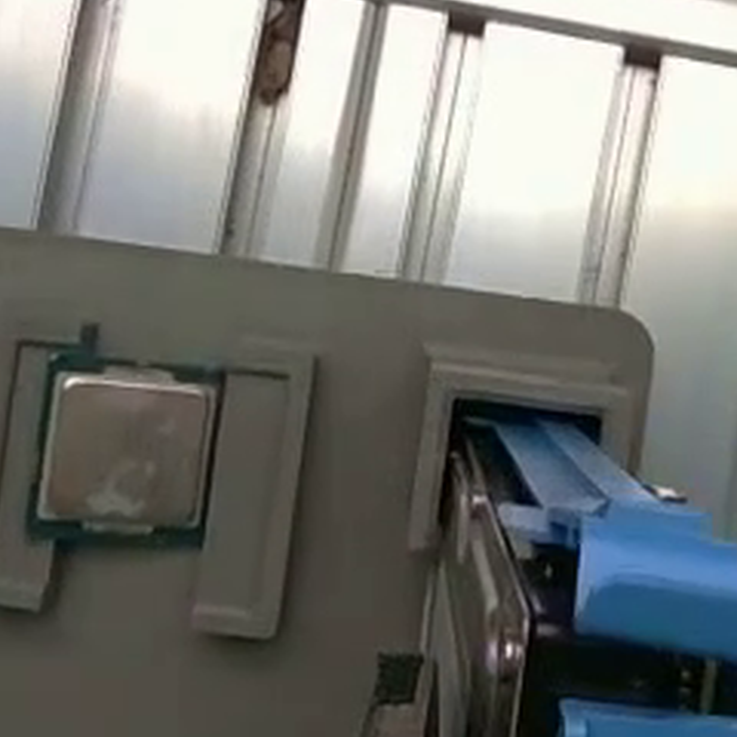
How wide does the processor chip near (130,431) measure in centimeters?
Approx. 3.2 centimetres.
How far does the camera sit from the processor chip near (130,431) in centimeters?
Approx. 24.5 centimetres.
